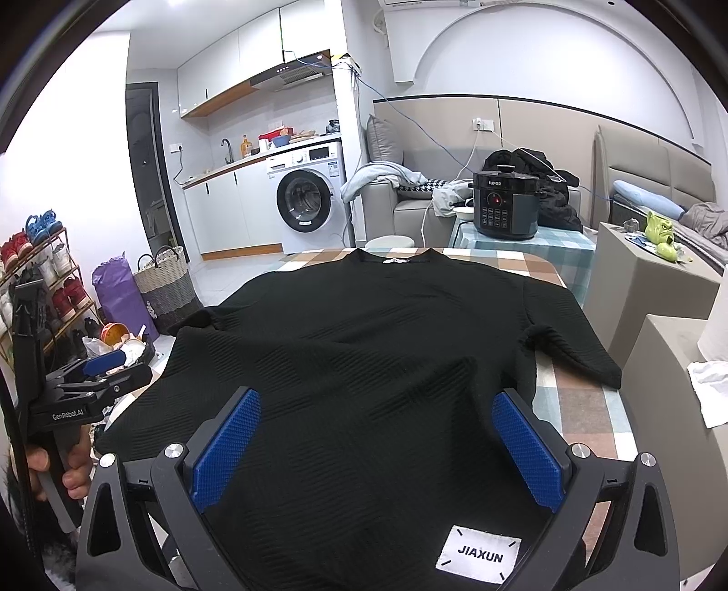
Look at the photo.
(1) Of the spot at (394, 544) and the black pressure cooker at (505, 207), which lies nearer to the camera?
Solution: spot at (394, 544)
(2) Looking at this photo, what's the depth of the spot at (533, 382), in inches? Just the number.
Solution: 10.2
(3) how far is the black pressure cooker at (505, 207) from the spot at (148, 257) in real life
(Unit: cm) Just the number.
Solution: 235.3
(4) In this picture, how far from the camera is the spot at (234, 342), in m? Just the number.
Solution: 0.373
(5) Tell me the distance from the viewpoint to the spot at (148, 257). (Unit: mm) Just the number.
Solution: 1601
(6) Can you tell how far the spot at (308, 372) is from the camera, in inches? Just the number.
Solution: 13.3
